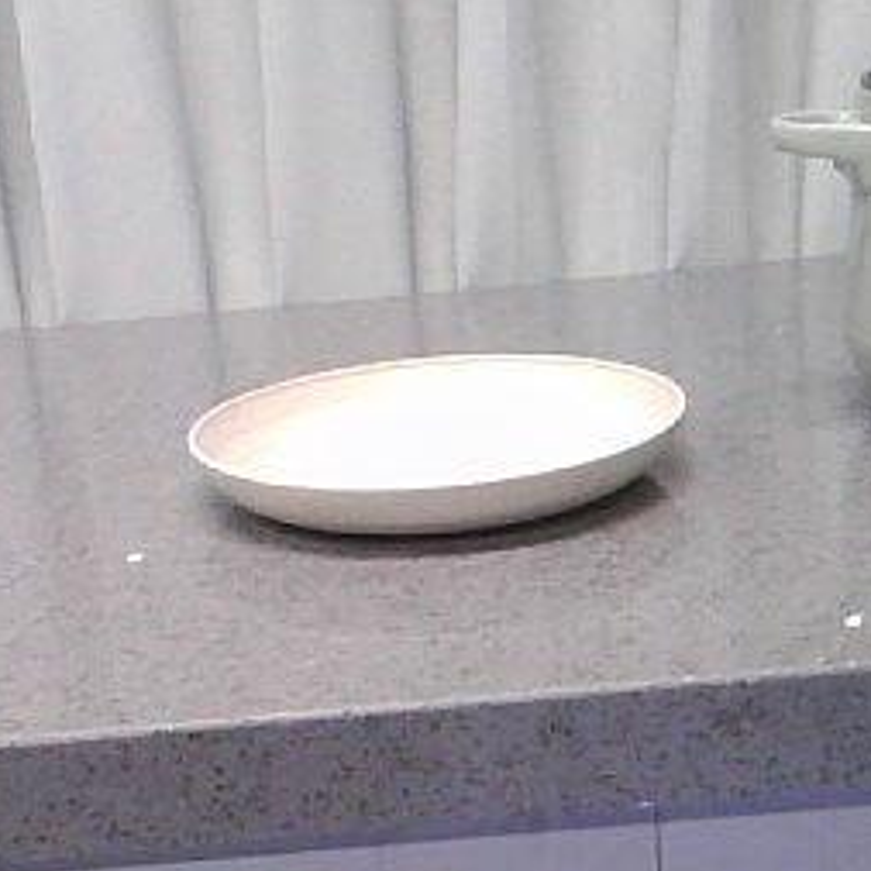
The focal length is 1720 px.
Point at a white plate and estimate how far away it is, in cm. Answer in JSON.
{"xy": [469, 442], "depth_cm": 71.4}
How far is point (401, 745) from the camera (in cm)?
48.8
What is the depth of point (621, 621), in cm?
53.0
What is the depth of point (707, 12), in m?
1.025
